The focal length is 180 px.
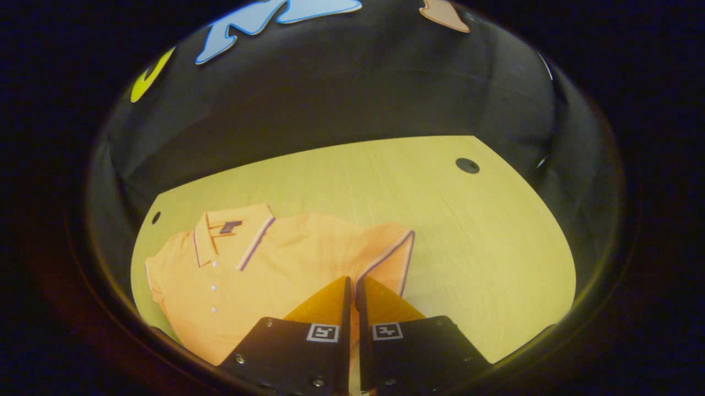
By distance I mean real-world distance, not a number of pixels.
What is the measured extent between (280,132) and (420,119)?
35.4 centimetres

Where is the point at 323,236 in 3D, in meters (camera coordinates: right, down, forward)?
(-0.041, 0.054, 0.239)

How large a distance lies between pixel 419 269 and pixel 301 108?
40.2 cm

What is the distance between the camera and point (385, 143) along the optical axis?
0.422 metres

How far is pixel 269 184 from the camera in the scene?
338 mm

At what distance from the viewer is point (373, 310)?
0.286 feet

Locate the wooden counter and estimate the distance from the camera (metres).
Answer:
(441, 220), 0.240 metres

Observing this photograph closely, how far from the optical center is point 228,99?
9.83 inches

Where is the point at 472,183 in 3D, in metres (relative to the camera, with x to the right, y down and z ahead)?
(0.235, -0.042, 0.291)

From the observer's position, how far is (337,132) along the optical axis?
39.9 centimetres

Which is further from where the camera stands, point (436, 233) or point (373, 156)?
point (373, 156)

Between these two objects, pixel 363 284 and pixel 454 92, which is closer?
pixel 363 284

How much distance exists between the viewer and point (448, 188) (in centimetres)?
28.6

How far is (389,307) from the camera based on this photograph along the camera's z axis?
0.090m

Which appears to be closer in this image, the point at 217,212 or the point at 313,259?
the point at 313,259

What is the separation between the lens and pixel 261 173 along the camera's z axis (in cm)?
37.2

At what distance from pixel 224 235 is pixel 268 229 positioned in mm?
89
